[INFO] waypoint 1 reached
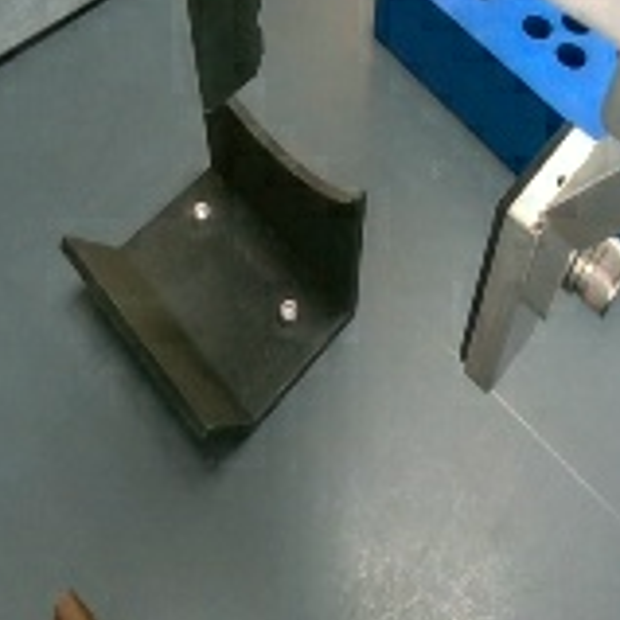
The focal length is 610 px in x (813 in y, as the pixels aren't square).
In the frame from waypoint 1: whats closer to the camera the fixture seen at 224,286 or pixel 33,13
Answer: The fixture seen at 224,286
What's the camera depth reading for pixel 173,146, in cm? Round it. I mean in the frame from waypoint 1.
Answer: 40 cm
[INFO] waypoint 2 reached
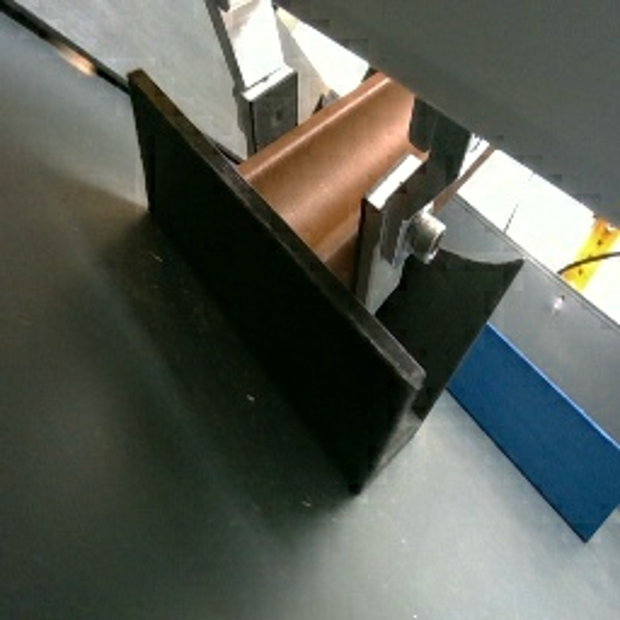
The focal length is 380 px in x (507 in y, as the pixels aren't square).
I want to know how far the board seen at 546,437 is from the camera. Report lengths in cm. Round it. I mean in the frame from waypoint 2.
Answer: 26 cm
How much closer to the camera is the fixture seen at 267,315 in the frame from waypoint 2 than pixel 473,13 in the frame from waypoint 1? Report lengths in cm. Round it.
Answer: 27 cm
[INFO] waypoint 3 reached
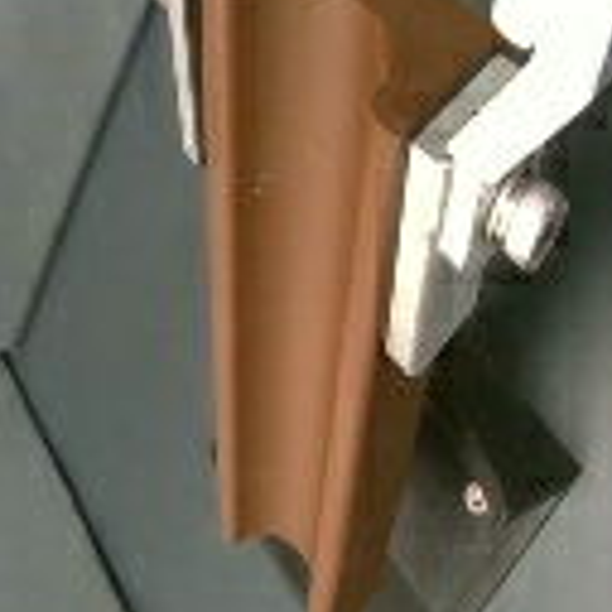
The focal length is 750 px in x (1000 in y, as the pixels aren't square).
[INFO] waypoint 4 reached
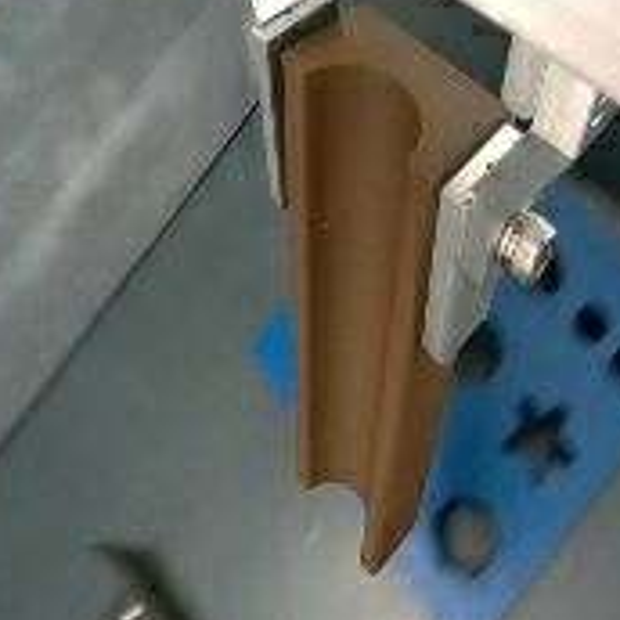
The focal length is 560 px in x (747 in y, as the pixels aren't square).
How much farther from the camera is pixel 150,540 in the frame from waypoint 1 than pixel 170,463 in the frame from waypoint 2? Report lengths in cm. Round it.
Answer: 21 cm
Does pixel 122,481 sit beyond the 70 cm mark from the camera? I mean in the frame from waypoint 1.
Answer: Nope
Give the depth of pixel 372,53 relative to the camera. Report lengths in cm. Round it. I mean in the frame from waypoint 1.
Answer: 44 cm
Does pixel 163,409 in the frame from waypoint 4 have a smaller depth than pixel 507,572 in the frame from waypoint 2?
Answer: Nope
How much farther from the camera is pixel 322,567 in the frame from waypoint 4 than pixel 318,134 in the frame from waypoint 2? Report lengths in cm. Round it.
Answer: 29 cm
